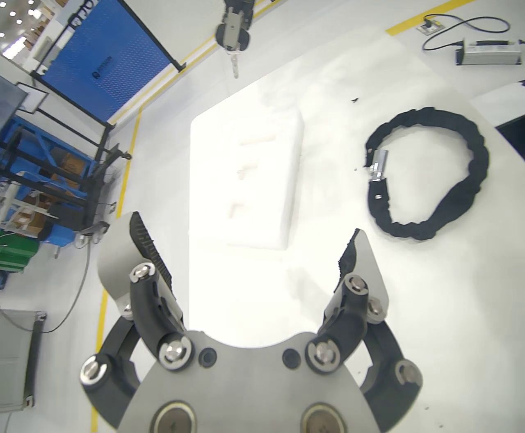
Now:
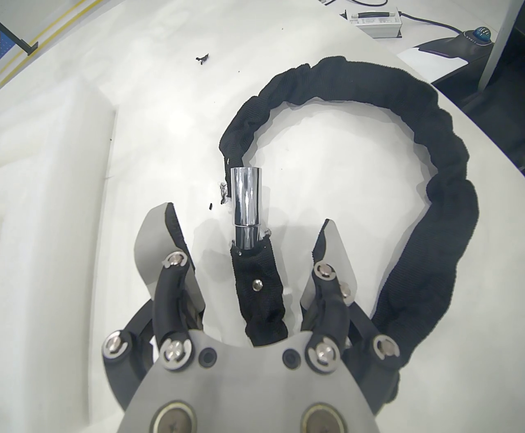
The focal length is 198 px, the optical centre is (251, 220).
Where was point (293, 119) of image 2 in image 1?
[405, 133]
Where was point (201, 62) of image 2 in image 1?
[353, 101]
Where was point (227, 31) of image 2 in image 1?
[370, 84]
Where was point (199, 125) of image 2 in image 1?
[351, 133]
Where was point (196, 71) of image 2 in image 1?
[350, 106]
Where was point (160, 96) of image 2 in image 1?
[329, 118]
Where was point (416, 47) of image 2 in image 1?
[521, 82]
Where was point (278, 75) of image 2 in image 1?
[398, 114]
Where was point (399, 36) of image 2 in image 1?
[518, 63]
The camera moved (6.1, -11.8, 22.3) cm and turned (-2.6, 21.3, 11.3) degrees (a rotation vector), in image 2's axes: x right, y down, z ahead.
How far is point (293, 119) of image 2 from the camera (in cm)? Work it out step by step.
In image 1: (405, 133)
Lens distortion: too large to triangulate
Estimated depth ~ 17.0 cm
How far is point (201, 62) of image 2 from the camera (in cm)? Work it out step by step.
In image 1: (353, 101)
Lens distortion: too large to triangulate
Estimated depth ~ 21.2 cm
